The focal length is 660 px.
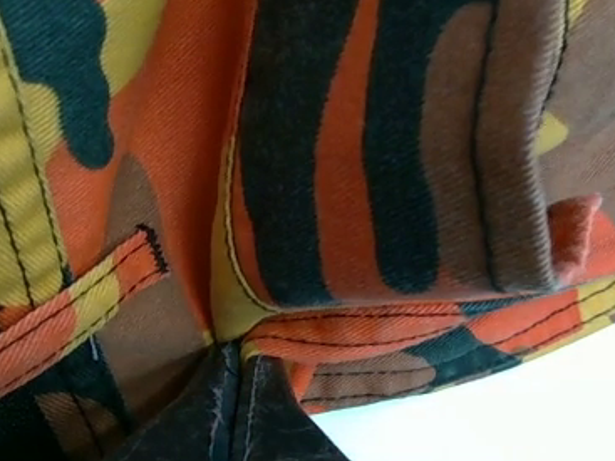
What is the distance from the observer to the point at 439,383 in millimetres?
169

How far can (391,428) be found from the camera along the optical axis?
0.18 meters

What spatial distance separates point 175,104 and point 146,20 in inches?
0.62

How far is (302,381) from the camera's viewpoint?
141 mm

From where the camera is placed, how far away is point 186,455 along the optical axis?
0.272 feet

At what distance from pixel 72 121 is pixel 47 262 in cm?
2.2

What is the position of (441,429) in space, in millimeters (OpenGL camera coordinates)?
(39, -58, -189)

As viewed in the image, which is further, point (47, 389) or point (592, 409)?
point (592, 409)

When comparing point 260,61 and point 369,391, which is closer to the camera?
point 260,61

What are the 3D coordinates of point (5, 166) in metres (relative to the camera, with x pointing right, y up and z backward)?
(-0.042, 0.009, -0.089)

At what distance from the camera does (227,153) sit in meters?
0.12

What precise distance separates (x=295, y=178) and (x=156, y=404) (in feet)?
0.18

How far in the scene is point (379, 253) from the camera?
109mm

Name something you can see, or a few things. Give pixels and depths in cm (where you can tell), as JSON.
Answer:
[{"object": "white table", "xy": [537, 388], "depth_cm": 20.4}, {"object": "trousers", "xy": [419, 118]}]

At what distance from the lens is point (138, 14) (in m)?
0.10

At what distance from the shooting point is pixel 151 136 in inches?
4.35

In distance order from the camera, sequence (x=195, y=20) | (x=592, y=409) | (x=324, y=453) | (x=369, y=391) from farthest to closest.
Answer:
(x=592, y=409) > (x=369, y=391) > (x=195, y=20) > (x=324, y=453)
